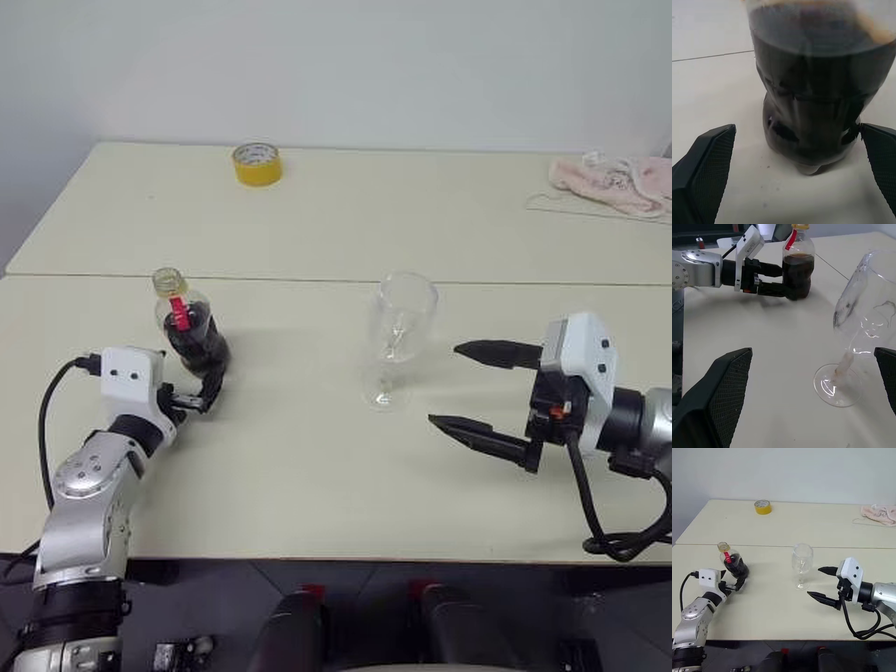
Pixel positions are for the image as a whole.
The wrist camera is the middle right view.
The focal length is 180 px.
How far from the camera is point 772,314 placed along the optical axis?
354 mm

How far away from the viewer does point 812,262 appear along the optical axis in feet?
1.137

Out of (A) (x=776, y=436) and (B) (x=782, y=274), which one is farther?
(B) (x=782, y=274)

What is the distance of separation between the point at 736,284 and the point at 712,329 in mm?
91

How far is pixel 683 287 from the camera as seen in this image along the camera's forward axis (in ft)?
1.052

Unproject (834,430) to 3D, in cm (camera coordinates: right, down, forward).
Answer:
(5.8, 10.8, 20.5)

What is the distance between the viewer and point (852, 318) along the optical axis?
0.144m

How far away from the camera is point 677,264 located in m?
0.298

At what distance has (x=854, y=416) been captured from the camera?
217 mm

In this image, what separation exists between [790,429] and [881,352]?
15.5 centimetres

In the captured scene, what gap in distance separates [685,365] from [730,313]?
125 mm

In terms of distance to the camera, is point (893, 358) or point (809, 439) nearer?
point (893, 358)

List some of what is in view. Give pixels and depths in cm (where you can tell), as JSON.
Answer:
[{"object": "glass", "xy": [880, 308]}, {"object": "bottle", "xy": [798, 269], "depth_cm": 33.8}]

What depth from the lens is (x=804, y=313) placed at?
1.171 ft

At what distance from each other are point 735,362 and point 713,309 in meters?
0.313

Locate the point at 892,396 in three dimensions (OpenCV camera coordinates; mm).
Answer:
(51, 28, 82)

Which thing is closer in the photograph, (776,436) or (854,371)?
(776,436)

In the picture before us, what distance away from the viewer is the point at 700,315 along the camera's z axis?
35.1 cm
